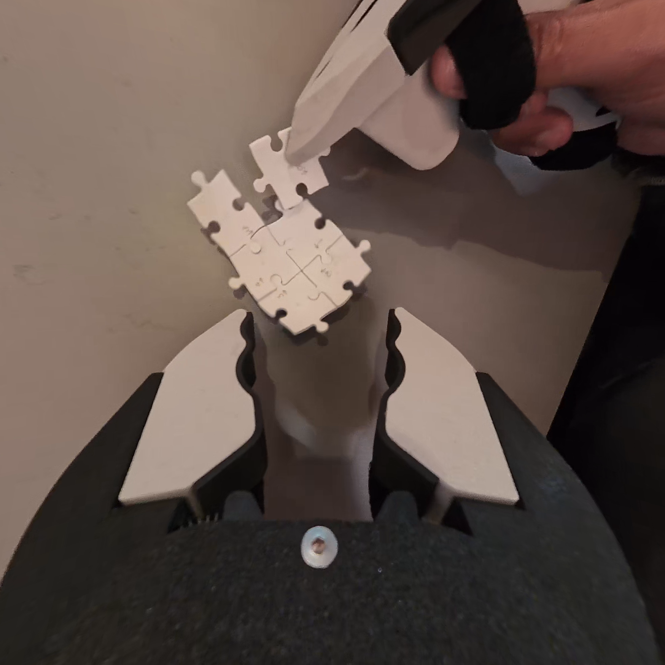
Question: How far is pixel [359, 492] from where the picture was taken?
Answer: Approx. 0.157 meters.

Question: How far away does pixel [639, 282] sit from the point where this was shot?
Answer: Approx. 0.194 meters.

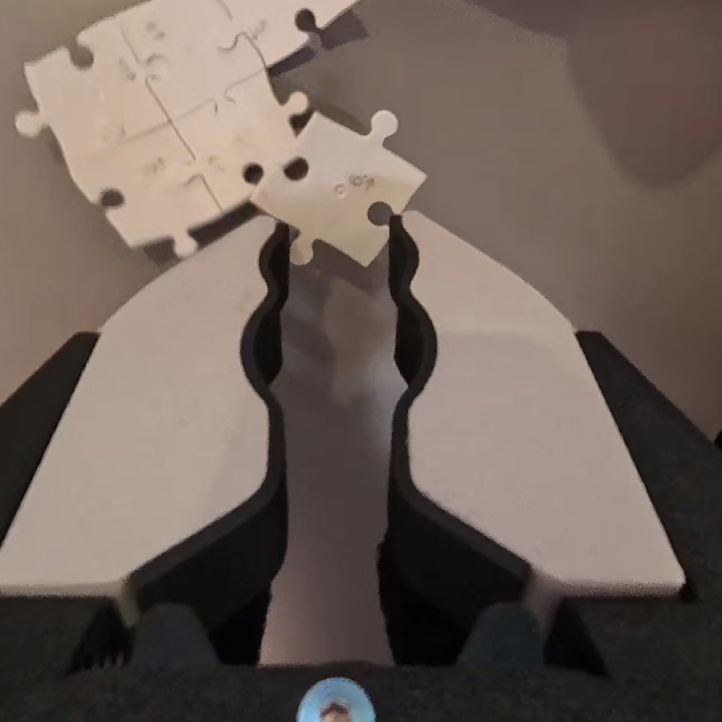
Question: How far is pixel [22, 315] from where the picture was taken?
Answer: Approx. 0.171 meters.

Question: How far away does pixel [315, 342] sit from the point where this was shot?
Answer: Approx. 0.182 meters.

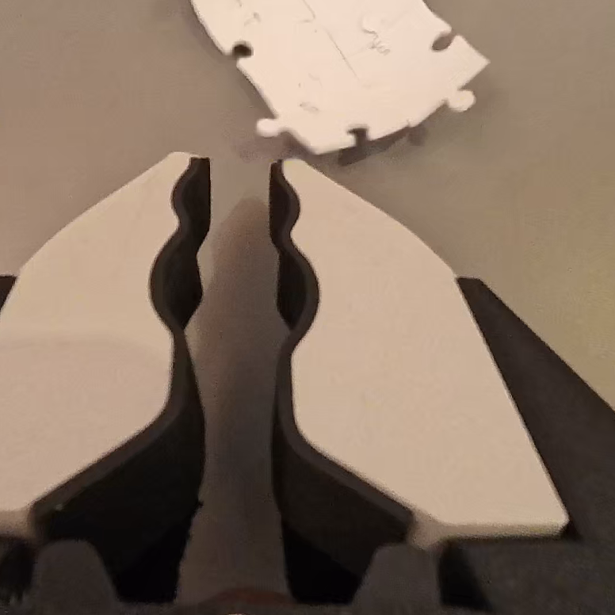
Question: How far is pixel [135, 209] from where the picture was taken?
Answer: Approx. 0.104 meters.

Question: How far away does pixel [246, 321] sit from the point where this was shot?
Answer: Approx. 0.156 meters.

